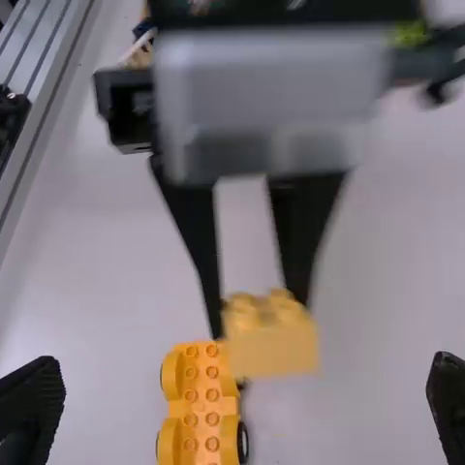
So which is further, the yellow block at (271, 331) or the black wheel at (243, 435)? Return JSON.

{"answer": "black wheel"}

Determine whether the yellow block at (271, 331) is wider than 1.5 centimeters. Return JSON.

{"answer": true}

